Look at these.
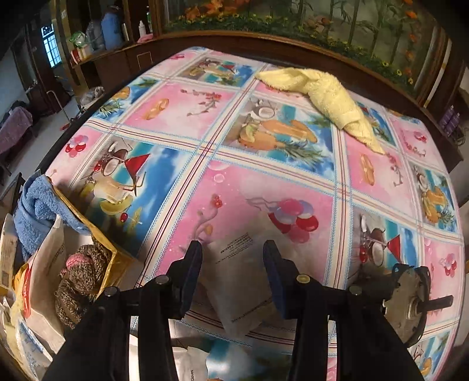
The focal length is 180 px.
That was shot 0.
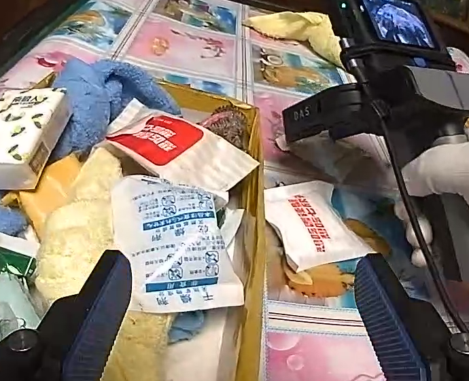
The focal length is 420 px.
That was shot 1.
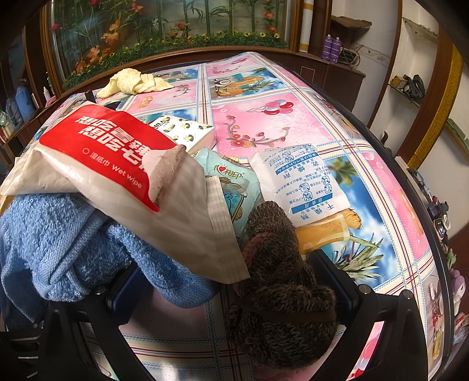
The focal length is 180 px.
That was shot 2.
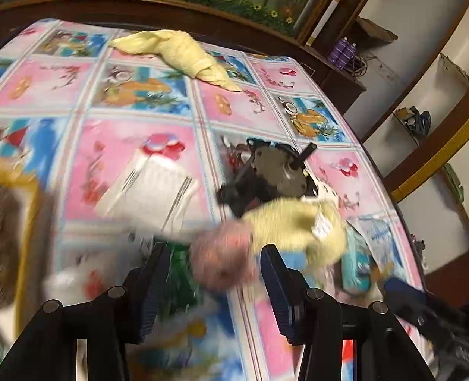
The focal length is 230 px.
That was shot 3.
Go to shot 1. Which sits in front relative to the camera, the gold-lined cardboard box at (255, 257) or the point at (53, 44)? The gold-lined cardboard box at (255, 257).
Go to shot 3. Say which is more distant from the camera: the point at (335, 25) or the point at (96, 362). The point at (335, 25).
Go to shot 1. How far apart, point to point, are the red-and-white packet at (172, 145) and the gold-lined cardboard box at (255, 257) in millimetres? About 87mm.
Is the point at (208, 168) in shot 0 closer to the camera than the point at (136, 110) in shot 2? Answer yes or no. Yes.
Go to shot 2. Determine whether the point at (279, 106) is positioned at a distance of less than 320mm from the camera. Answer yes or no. Yes.
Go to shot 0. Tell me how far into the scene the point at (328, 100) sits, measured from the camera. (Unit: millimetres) About 203mm.
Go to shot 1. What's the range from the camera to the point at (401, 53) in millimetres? About 246mm.
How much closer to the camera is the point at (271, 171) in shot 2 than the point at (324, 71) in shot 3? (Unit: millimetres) 1110mm.
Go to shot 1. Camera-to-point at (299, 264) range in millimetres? About 275mm.
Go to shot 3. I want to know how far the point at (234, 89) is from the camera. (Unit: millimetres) About 366mm.
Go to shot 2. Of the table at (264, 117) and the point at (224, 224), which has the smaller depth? The point at (224, 224).
